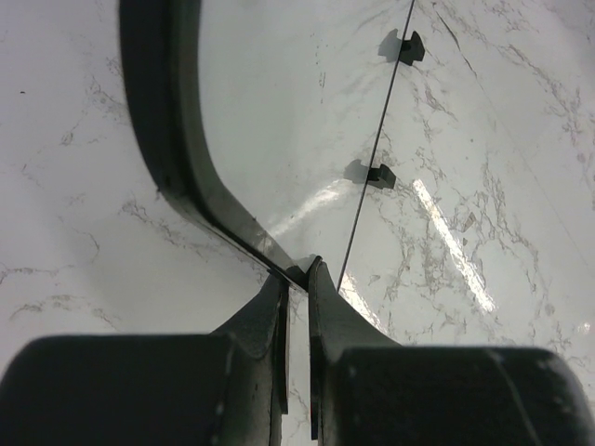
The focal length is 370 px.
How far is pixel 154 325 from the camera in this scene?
0.286 metres

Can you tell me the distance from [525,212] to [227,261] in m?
0.331

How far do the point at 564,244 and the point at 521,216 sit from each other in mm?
67

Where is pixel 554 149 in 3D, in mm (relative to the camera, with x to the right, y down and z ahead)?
(301, -90, 431)

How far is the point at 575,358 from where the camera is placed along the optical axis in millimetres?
392

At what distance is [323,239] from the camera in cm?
33.9

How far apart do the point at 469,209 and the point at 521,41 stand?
0.778 ft

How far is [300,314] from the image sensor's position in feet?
1.051

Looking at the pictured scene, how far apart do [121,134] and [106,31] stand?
94 millimetres

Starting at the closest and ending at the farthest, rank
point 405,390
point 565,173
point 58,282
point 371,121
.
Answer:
point 405,390 → point 58,282 → point 371,121 → point 565,173

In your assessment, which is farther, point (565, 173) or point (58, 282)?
point (565, 173)

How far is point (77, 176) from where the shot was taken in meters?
0.287

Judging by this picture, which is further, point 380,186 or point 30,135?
point 380,186

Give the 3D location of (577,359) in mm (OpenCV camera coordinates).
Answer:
(300, 147, 393)

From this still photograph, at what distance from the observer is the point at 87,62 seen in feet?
0.991

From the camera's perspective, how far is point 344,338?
0.079 meters

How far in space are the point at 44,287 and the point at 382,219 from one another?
11.36 inches

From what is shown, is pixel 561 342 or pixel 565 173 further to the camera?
pixel 565 173

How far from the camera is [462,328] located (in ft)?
1.180

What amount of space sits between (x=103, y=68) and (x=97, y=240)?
0.146 metres

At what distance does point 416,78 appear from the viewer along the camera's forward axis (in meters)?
0.391

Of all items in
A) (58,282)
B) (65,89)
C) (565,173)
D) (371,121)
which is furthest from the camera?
(565,173)

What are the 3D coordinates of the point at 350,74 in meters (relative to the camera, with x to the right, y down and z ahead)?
(0.048, -0.151, 0.366)
